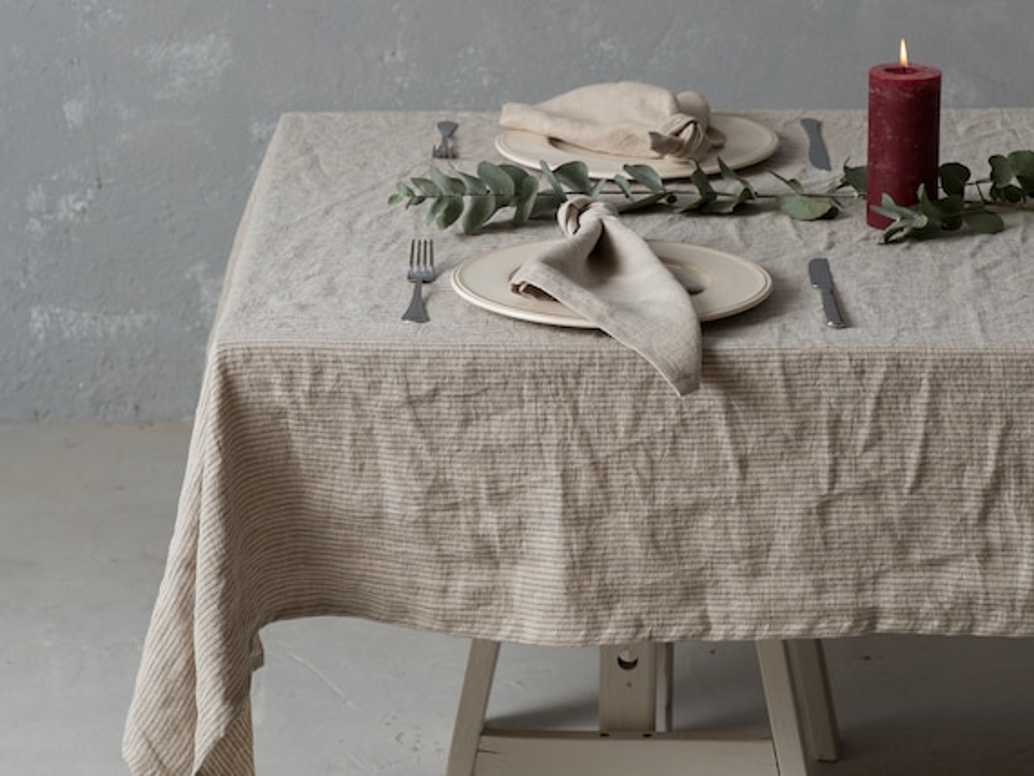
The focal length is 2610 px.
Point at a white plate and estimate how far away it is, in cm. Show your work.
Pixel: (684, 261)
Opposite edges: (452, 283), (771, 283)
Span in the image = 771 − 452 = 319 px
Physical span ≈ 28.0 cm
Distance from the camera = focal length × physical span / span in the image = 2610 × 28.0 / 319 = 229.1 cm
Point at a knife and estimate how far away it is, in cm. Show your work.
Pixel: (826, 291)
Opposite edges: (815, 260), (837, 327)
Span in the image = √((837 − 815)² + (327 − 260)²) = 71 px
Physical span ≈ 6.3 cm
Distance from the camera = focal length × physical span / span in the image = 2610 × 6.3 / 71 = 231.6 cm
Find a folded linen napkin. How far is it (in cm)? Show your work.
Pixel: (623, 120)
Opposite edges: (501, 113), (722, 135)
Span in the image = √((722 − 501)² + (135 − 113)²) = 222 px
Physical span ≈ 23.3 cm
Distance from the camera = focal length × physical span / span in the image = 2610 × 23.3 / 222 = 273.9 cm
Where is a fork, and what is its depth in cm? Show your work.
Pixel: (419, 278)
Opposite edges: (416, 321), (423, 240)
Span in the image = √((423 − 416)² + (321 − 240)²) = 81 px
Physical span ≈ 7.4 cm
Distance from the camera = focal length × physical span / span in the image = 2610 × 7.4 / 81 = 238.4 cm
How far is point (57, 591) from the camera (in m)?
3.49
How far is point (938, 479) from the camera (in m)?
2.17
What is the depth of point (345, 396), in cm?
218.2
